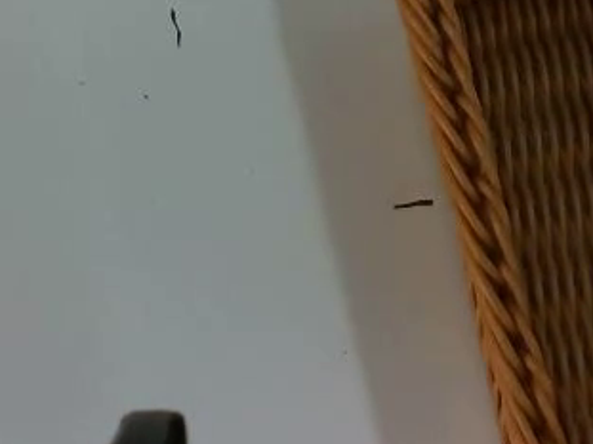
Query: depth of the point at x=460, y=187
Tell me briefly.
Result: Somewhere near 33.5 cm.
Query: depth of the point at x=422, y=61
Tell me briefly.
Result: Somewhere near 34.2 cm.
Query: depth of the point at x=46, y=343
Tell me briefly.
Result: Somewhere near 36.4 cm.
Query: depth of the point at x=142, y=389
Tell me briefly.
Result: Somewhere near 36.8 cm.
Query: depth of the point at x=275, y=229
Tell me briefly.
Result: Somewhere near 38.8 cm.
